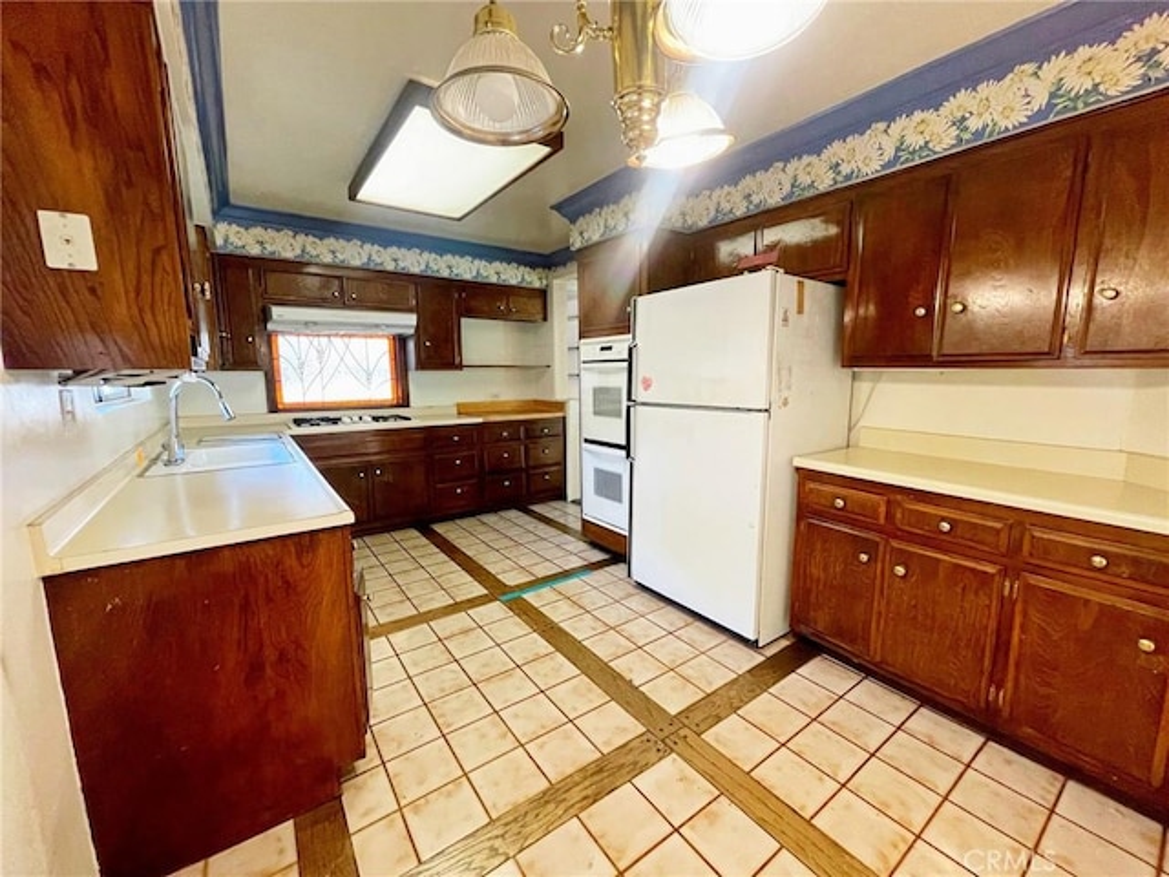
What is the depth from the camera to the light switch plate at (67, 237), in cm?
97.0
